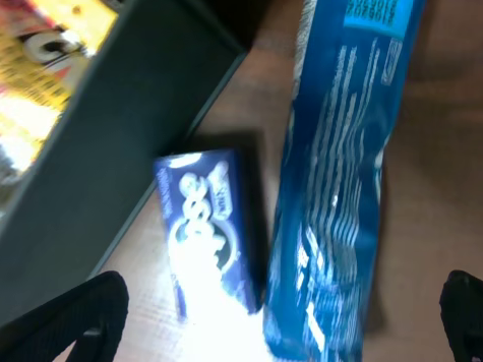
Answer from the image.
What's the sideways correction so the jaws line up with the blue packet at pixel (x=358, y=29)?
25 mm to the right
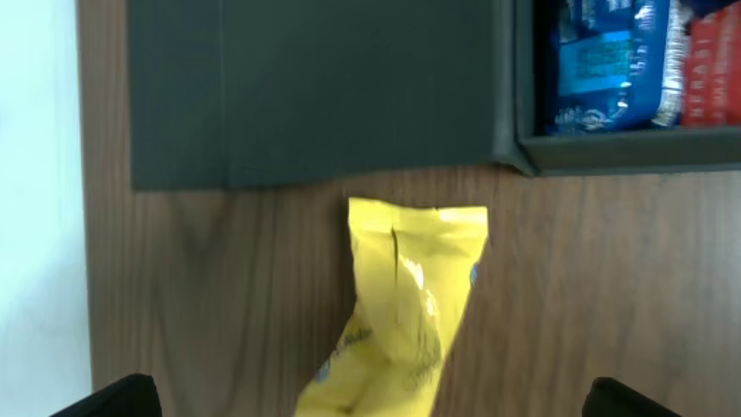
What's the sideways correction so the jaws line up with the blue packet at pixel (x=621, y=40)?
80 mm to the right
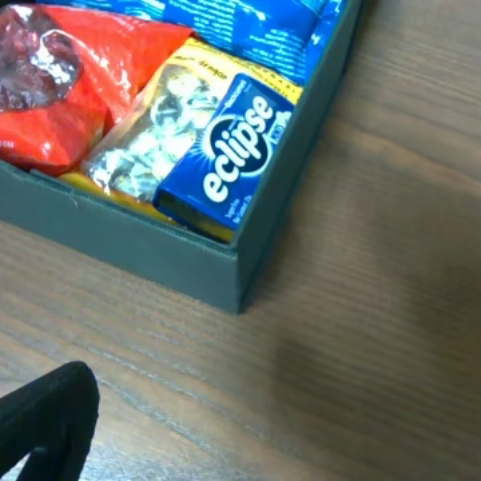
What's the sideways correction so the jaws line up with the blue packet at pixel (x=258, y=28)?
22 mm to the left
